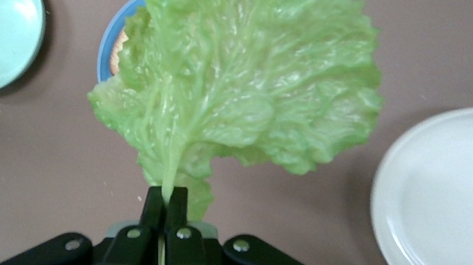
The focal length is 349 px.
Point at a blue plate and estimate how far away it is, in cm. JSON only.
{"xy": [110, 41], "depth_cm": 45.2}
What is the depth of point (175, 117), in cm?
13.6
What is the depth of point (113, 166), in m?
0.454
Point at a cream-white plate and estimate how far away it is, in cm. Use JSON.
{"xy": [433, 198], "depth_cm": 33.2}
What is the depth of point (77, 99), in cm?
48.5
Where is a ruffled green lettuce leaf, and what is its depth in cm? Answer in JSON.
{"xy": [244, 82], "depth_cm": 13.1}
